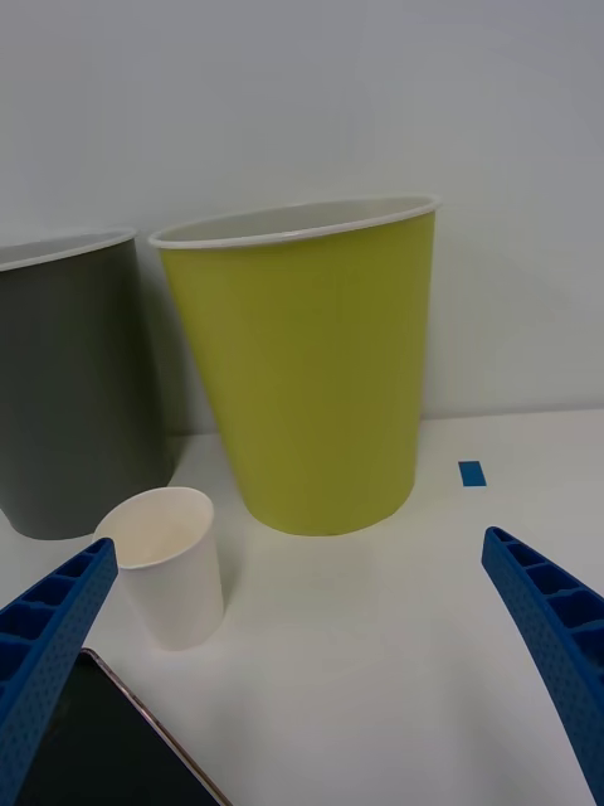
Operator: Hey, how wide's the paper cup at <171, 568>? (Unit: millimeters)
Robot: 57 millimeters
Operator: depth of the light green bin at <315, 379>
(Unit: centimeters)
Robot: Somewhere near 31.8 centimeters.
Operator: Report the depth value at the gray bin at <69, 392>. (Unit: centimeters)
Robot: The camera is 36.9 centimeters from the gray bin at <69, 392>.
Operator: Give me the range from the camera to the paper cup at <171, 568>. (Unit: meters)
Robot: 0.268 meters from the camera.
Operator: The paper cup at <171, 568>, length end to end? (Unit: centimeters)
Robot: close to 10.0 centimeters
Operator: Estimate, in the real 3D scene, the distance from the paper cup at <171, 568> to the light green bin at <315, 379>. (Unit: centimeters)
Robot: 14.1 centimeters or so.
